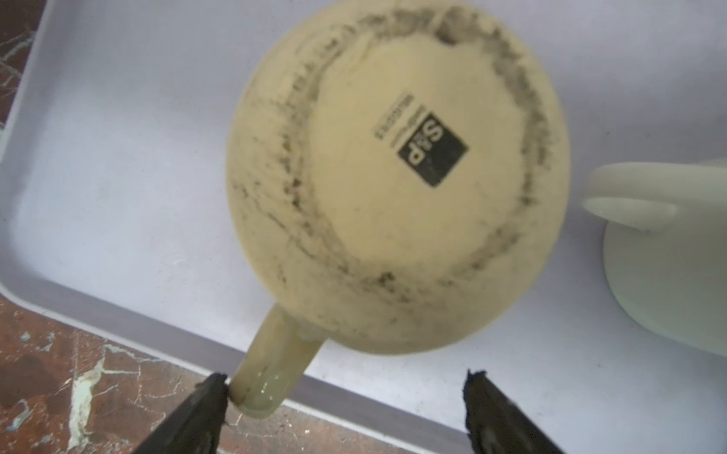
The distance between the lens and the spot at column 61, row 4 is 13 cm.
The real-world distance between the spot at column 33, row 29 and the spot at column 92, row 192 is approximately 9 cm.
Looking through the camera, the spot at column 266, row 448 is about 15 cm away.
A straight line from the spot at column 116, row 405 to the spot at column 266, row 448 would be 8 cm long.
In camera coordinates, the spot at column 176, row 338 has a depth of 14 cm.
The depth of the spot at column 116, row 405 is 14 cm.
